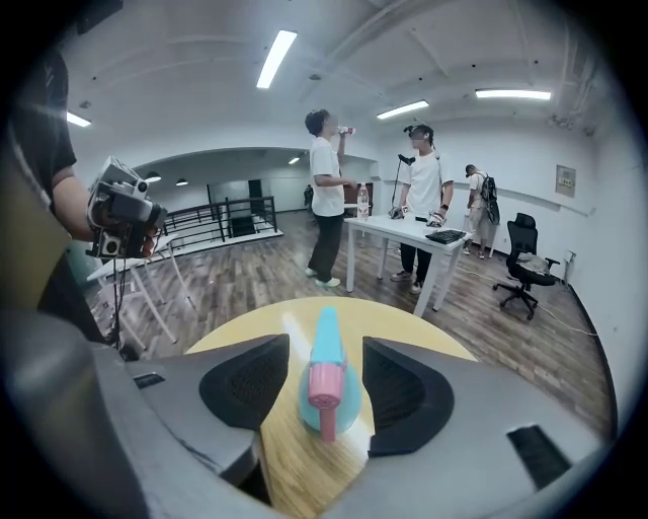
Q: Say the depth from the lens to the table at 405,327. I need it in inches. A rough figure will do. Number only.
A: 13
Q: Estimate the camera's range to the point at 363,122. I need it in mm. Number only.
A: 3959
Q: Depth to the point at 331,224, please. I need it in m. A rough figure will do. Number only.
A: 1.56
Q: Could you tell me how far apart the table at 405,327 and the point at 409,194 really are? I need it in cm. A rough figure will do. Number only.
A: 152
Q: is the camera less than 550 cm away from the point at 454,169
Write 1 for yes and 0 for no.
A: 1
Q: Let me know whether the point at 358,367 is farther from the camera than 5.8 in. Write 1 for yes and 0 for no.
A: 1
